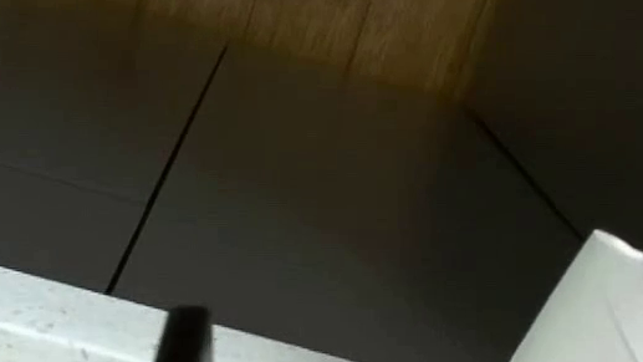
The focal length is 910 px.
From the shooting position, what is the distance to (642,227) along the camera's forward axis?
593 millimetres

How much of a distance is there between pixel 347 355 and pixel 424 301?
0.102 m

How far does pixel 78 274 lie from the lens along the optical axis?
0.380m

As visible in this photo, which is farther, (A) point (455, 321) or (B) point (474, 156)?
(B) point (474, 156)

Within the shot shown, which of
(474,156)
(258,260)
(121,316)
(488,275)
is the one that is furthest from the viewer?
(474,156)

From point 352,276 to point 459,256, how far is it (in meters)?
0.113

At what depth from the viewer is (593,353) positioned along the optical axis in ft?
0.817

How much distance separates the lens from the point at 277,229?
1.663 feet

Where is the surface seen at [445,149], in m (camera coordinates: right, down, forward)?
(0.115, -0.028, 0.857)

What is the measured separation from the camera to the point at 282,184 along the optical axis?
595 mm

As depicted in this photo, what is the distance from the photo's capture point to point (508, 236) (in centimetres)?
64.1

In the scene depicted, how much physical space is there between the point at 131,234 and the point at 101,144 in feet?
0.467

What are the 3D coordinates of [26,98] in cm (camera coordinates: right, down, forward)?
(-19.7, -5.4, 60.6)

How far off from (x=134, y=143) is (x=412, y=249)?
0.188 metres

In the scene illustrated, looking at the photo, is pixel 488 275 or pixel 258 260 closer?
pixel 258 260

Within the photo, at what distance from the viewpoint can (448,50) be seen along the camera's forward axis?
3.939 ft

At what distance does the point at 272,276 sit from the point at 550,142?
17.51 inches

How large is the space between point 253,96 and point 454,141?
0.212 metres

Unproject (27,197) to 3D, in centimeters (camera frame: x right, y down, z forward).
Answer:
(-14.5, 0.8, 44.5)

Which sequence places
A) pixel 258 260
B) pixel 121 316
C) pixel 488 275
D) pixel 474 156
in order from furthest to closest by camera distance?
pixel 474 156, pixel 488 275, pixel 258 260, pixel 121 316

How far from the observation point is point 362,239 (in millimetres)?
540

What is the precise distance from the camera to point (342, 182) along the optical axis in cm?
64.8
